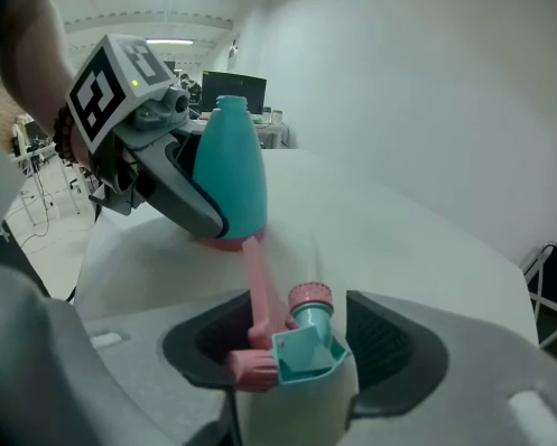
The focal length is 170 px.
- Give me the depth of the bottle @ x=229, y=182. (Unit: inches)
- Depth: 5.8 in.
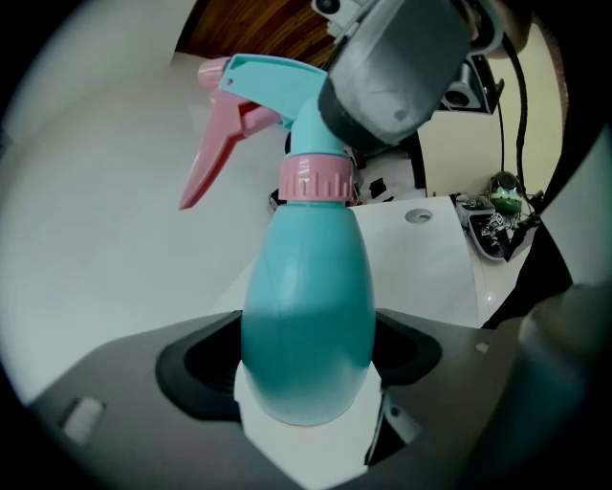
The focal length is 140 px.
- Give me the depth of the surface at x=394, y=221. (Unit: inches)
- Depth: 12.5 in.
